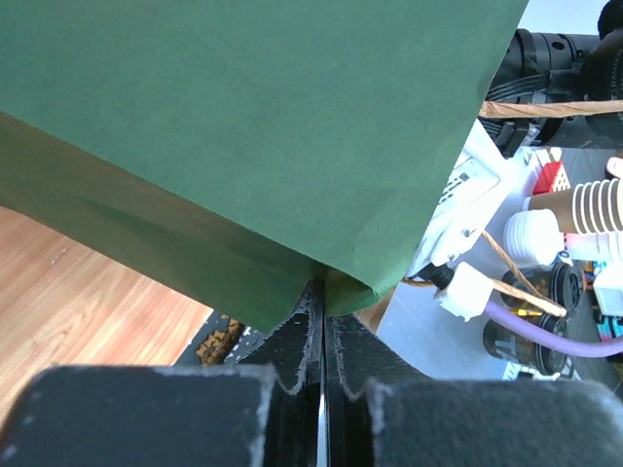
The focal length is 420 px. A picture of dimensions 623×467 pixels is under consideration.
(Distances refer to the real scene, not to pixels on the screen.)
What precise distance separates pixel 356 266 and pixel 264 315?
73 millimetres

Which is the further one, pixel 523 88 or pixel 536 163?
pixel 536 163

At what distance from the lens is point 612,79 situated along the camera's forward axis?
15.8cm

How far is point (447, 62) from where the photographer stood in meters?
0.14

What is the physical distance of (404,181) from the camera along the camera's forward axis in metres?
0.13

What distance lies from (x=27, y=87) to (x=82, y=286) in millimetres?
197

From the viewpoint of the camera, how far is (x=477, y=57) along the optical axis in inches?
5.42

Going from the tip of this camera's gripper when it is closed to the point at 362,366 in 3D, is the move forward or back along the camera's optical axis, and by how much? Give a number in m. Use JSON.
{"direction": "back", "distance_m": 0.074}

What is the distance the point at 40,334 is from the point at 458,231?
27.6 centimetres

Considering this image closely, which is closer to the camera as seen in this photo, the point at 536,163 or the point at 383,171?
the point at 383,171

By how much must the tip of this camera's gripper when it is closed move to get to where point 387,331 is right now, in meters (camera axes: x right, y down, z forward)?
(0.088, 0.100, 0.356)

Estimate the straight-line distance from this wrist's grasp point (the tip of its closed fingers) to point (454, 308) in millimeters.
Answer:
69

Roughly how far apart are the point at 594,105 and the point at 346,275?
133 millimetres

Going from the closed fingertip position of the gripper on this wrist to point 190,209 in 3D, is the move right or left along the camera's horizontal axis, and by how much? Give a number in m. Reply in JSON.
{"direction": "left", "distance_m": 0.041}

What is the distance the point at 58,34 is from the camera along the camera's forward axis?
0.14 meters

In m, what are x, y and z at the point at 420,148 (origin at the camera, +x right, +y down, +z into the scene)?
(0.034, -0.027, 0.130)

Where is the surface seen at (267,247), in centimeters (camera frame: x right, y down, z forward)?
(-1.3, 0.4, 12.5)

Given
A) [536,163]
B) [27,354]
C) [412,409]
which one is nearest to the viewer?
[412,409]

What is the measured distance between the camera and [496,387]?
3.2 cm

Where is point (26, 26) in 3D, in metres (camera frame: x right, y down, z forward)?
(-0.094, -0.068, 0.142)

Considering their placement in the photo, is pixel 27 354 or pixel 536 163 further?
pixel 536 163

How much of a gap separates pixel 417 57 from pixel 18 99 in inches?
5.07

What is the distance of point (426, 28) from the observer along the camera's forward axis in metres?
0.14

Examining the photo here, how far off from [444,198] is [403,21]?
0.06 meters

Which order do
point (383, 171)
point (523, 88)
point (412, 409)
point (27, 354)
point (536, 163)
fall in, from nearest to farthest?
point (412, 409)
point (383, 171)
point (523, 88)
point (27, 354)
point (536, 163)

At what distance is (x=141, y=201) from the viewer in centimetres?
14.4

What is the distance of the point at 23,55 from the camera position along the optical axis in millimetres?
139
